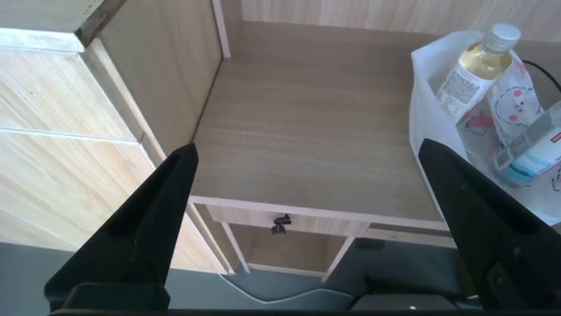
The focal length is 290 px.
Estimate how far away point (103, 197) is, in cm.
51.0
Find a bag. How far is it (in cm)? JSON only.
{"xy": [472, 140], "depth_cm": 50.2}
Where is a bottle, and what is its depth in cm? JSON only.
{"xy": [486, 60], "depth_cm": 40.2}
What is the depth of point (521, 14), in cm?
62.0
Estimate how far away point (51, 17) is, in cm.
23.9
